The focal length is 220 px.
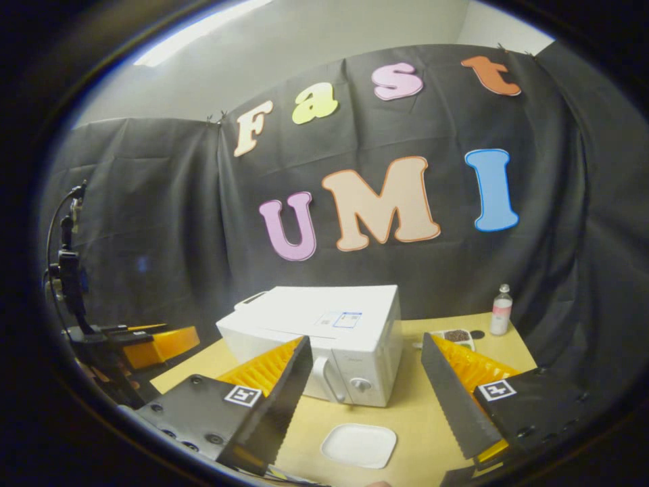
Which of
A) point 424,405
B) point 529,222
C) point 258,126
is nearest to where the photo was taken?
point 424,405

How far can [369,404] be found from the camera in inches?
13.33

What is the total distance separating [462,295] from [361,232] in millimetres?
437

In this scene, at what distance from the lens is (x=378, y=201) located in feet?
2.21

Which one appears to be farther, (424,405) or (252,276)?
(252,276)

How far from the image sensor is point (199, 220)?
3.839 feet

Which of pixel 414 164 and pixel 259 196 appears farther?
pixel 259 196

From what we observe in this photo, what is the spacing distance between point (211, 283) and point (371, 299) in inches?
42.70

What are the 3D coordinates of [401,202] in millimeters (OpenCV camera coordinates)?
(240, -150, 642)

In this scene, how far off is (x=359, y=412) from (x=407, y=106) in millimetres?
1047

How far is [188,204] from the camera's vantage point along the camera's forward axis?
3.596 feet

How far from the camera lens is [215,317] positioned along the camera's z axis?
1.15 meters

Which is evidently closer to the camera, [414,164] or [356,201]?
[414,164]

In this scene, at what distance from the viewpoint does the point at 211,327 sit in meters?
1.10

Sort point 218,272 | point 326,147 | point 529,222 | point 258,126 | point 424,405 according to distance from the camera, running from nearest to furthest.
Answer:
1. point 424,405
2. point 529,222
3. point 326,147
4. point 258,126
5. point 218,272

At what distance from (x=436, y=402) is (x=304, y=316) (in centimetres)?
39.8

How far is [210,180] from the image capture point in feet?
3.95

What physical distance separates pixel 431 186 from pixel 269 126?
832 mm

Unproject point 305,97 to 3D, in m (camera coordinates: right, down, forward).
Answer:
(-0.122, -0.725, 0.741)

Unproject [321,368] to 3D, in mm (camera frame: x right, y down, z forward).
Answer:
(-16, 254, 332)

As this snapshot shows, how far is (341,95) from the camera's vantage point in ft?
2.19

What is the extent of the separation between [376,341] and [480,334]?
442 mm

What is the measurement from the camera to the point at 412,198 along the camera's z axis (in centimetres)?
62.5
